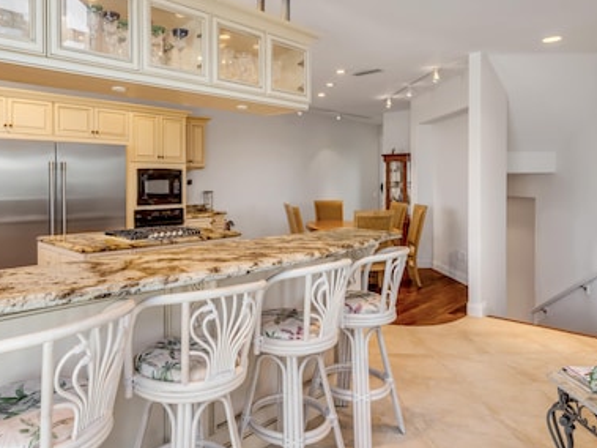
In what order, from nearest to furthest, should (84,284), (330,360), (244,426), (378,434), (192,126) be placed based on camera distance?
(84,284), (244,426), (378,434), (330,360), (192,126)

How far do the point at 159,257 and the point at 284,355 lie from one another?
65 cm

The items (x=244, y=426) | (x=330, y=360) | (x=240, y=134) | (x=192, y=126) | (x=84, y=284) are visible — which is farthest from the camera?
(x=240, y=134)

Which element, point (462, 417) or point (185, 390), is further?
point (462, 417)

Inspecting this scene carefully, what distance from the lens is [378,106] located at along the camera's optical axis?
7.38 meters

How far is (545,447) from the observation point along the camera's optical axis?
243 centimetres

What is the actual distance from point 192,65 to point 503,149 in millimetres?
3970

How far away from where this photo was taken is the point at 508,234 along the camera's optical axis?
6693mm

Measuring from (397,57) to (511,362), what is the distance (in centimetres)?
303

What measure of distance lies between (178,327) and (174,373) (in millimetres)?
474

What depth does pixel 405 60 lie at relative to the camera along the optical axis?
4676 mm

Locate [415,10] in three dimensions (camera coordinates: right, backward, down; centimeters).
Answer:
(89, -326, -165)

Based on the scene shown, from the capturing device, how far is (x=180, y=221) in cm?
496

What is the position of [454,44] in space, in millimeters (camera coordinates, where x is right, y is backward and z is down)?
(1510, -4219, -1767)

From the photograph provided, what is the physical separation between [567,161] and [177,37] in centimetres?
506

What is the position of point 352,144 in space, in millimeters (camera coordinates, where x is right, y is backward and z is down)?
(1051, -8715, -1645)

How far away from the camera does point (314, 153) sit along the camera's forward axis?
792 cm

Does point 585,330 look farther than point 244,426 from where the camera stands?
Yes

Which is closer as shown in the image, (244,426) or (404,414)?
(244,426)

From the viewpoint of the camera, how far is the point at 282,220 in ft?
24.0

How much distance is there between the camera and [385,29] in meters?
3.64

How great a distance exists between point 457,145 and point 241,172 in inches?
125

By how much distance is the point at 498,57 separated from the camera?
4651mm
